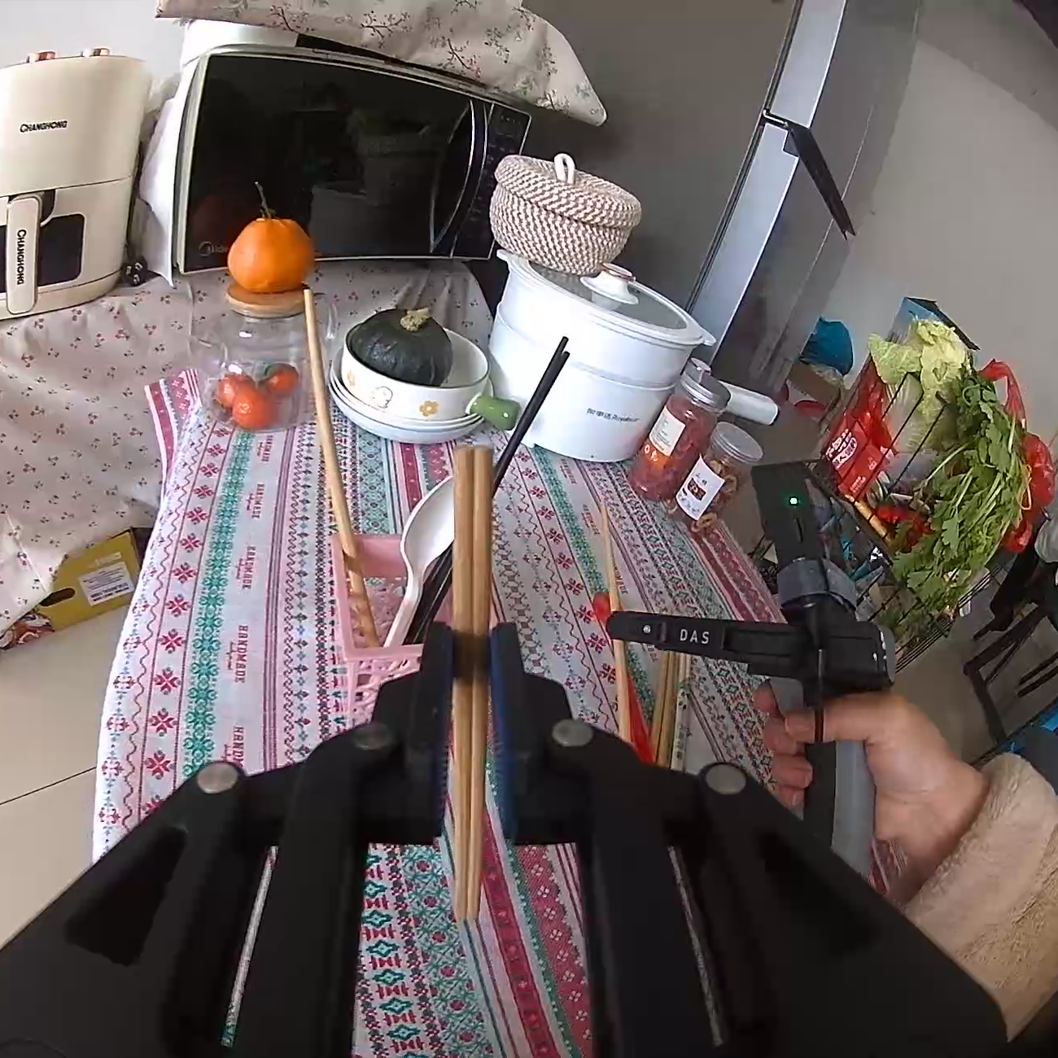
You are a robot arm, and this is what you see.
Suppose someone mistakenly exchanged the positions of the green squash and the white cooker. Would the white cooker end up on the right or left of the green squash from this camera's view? left
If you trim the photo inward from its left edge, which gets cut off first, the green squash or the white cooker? the green squash
